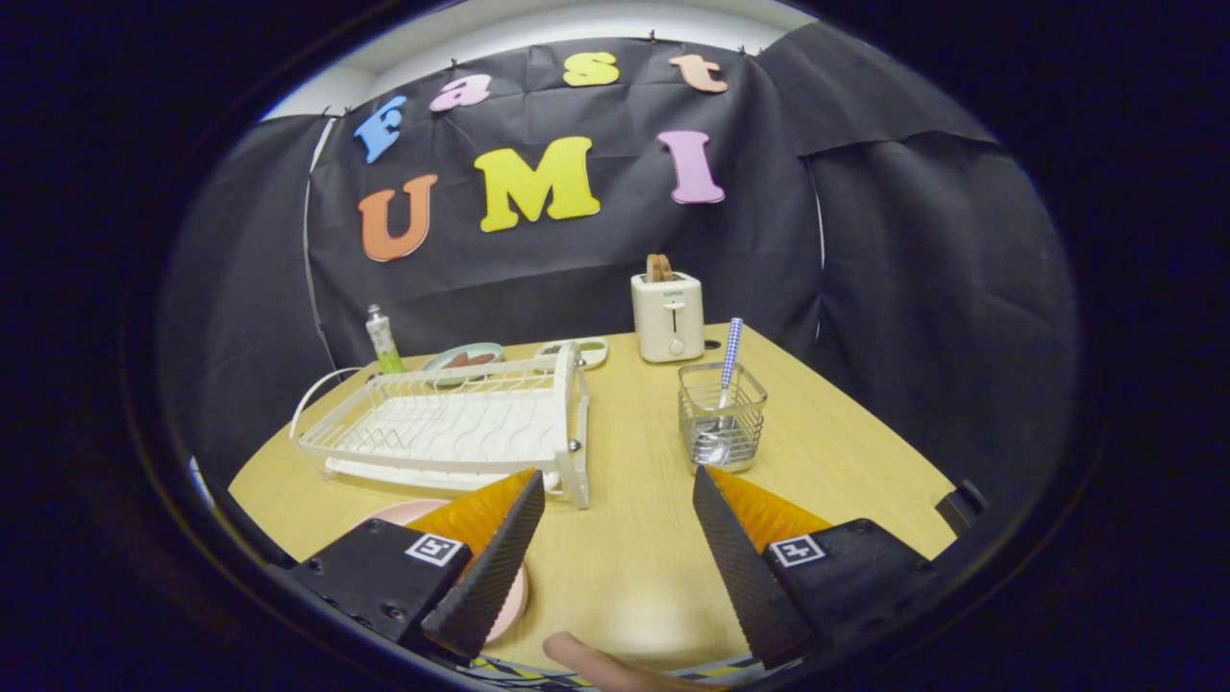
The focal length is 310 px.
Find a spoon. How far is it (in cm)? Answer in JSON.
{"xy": [727, 370], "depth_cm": 31.7}
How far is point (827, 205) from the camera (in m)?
0.706
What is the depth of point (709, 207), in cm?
78.2
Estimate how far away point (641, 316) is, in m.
0.574
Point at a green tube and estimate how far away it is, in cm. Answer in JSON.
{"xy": [384, 342], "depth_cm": 55.7}
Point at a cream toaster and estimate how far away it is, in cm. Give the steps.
Location: (668, 315)
Edges: (634, 319), (702, 314)
Size in pixels = √((702 - 634)² + (319 - 314)²) = 68 px
Real size ≈ 12.6 cm
Distance = focal length · real size / size in pixels = 310 · 12.6 / 68 = 57.4 cm
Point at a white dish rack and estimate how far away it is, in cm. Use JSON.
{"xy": [452, 428], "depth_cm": 38.7}
